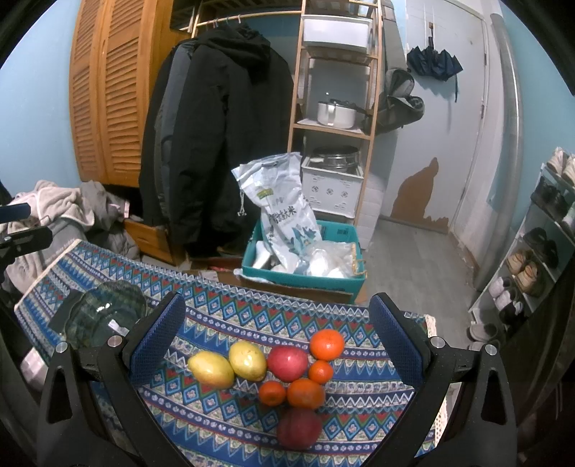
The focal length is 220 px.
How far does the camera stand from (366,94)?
80.6 centimetres

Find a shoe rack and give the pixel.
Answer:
(539,244)

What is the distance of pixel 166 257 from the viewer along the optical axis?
1008 millimetres

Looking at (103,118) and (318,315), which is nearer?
(318,315)

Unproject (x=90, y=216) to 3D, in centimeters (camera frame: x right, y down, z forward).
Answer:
(-77.4, -6.6, 67.3)

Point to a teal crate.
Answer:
(306,266)

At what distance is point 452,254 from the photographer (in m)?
1.261

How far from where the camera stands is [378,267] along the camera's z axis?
3.813ft

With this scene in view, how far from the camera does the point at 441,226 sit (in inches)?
58.14

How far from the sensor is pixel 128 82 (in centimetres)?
56.8

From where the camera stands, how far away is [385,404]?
0.280 metres

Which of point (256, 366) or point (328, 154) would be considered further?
point (328, 154)

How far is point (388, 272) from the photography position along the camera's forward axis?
1.121m

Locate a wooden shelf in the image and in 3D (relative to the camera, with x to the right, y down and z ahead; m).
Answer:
[333,131], at (0.192, -0.352, 0.699)

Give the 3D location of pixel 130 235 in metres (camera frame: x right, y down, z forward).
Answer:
(-0.799, 0.014, 1.011)

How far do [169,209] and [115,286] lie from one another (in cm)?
34.1

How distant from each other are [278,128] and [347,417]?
865 mm

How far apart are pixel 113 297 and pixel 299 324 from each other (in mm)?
459

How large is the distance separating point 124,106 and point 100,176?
1.446 feet

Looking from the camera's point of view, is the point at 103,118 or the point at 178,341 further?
the point at 103,118
